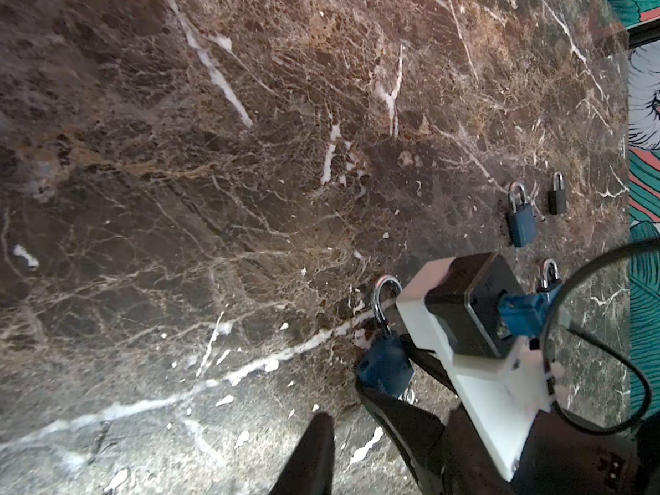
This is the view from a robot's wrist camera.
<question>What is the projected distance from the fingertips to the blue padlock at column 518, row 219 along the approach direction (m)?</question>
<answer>approximately 0.281 meters</answer>
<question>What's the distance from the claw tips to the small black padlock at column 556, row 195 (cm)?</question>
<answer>approximately 42.7 centimeters</answer>
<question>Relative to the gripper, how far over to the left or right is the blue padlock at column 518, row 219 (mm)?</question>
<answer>144 millimeters right</answer>
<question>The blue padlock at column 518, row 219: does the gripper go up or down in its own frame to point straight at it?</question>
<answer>down</answer>
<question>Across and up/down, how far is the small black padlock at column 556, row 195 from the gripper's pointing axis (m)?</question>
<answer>0.216 meters right; 0.095 meters down</answer>
